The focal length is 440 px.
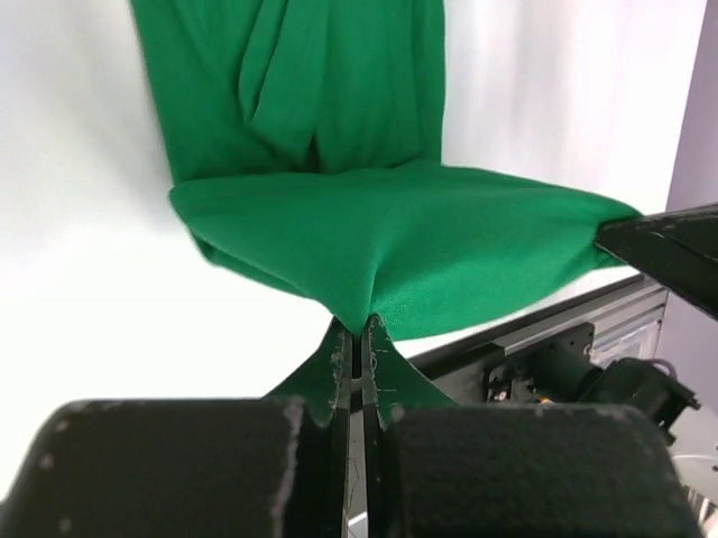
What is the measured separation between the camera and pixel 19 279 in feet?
0.782

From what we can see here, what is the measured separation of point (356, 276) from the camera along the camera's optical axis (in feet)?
0.476

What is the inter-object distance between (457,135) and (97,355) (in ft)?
1.043

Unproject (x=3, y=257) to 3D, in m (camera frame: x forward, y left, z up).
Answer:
(0.232, 0.192, 0.008)

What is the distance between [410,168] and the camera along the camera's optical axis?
0.320 metres

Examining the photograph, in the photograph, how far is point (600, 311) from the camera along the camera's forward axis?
58.7cm

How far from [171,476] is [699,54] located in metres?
0.761

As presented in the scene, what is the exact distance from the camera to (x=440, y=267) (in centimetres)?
17.0

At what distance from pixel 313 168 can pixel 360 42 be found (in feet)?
0.300

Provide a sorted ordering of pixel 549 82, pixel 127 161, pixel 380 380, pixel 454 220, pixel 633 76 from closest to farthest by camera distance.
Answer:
pixel 380 380
pixel 454 220
pixel 127 161
pixel 549 82
pixel 633 76

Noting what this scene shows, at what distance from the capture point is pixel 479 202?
0.686ft

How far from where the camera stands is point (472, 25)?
13.95 inches

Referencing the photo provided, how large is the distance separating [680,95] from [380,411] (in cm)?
68.5

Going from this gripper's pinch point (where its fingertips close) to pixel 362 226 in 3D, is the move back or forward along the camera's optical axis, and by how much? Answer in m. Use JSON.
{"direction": "forward", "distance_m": 0.026}

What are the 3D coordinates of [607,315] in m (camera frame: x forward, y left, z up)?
(0.601, -0.338, -0.059)

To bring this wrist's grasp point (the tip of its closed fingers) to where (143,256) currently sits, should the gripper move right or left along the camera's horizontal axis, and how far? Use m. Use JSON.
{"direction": "left", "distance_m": 0.134}

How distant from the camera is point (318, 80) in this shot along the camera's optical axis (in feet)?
0.947

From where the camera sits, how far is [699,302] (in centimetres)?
22.1

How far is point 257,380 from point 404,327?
0.207 metres

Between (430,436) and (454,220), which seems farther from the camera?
(454,220)

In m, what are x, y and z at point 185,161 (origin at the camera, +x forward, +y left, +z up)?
(0.263, 0.107, 0.067)

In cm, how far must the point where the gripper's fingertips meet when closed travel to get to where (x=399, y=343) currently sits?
27.2

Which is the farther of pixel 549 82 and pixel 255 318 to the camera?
pixel 549 82

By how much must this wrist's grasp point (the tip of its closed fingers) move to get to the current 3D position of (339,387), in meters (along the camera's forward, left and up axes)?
(-0.064, 0.003, -0.005)

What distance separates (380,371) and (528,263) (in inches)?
5.48

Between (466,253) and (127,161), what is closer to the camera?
(466,253)

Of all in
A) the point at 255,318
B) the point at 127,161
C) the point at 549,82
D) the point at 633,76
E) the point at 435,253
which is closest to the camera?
the point at 435,253
